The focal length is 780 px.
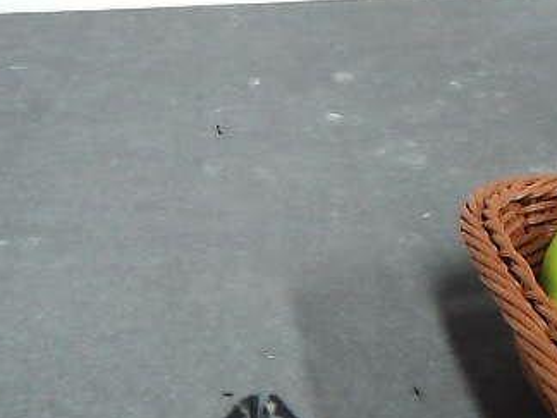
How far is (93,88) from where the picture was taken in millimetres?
579

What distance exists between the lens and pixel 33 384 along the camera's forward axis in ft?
1.010

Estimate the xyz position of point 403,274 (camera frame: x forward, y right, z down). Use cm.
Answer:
(37.0, 5.9, 3.1)

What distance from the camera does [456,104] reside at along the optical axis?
546 millimetres

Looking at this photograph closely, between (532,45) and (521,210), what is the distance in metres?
0.373

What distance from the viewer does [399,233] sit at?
402mm

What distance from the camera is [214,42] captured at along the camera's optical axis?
668 mm

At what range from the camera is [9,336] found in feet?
1.097

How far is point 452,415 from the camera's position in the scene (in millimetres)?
290

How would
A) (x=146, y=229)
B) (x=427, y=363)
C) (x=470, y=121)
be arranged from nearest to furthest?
(x=427, y=363) → (x=146, y=229) → (x=470, y=121)

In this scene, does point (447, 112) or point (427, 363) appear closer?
point (427, 363)

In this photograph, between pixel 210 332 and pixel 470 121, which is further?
pixel 470 121

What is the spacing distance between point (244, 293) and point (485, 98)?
10.79 inches

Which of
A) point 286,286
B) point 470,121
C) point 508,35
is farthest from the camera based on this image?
point 508,35

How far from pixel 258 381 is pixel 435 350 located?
76 mm

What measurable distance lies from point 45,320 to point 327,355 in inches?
4.97

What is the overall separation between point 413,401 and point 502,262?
0.068m

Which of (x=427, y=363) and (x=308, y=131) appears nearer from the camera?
(x=427, y=363)

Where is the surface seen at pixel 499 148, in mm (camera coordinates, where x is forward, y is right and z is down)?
(484, 135, -36)

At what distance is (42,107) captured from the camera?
552 mm

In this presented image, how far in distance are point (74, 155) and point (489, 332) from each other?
0.278 meters

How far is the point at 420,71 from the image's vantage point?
1.966 ft

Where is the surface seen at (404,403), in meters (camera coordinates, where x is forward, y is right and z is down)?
(0.296, 0.048, 0.075)
